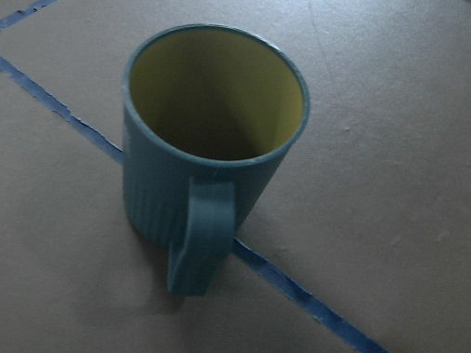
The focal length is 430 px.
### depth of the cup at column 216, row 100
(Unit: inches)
Around 9.5 in

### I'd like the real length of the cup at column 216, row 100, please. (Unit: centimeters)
Around 12.0 cm

